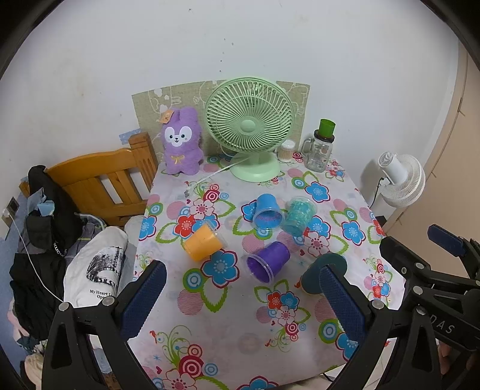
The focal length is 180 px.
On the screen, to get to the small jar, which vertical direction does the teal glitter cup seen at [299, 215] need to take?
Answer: up
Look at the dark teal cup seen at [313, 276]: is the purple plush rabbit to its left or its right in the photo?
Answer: left
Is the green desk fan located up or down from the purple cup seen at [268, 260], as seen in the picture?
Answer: up
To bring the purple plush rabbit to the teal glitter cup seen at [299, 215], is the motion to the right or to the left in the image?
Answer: right
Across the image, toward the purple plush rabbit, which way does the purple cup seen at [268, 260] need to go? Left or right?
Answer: left
